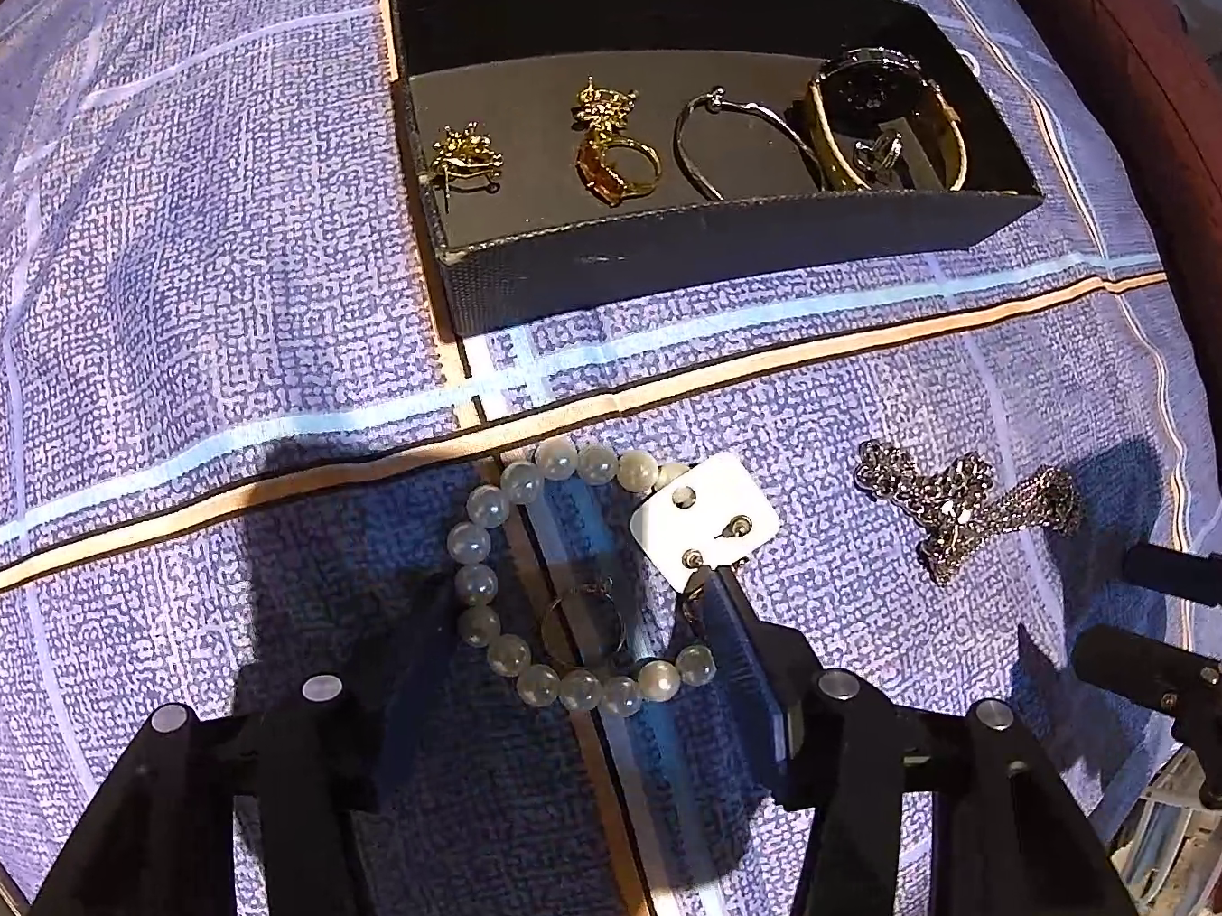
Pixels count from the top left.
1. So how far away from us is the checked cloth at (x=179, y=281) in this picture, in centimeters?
12.3 cm
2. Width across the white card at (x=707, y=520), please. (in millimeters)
30 mm
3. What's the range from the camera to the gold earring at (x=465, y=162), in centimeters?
13.8 cm
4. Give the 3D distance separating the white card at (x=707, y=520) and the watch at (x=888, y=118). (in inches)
6.6 in
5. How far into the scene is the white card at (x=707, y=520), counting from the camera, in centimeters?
12.3 cm
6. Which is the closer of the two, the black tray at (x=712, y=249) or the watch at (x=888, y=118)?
the black tray
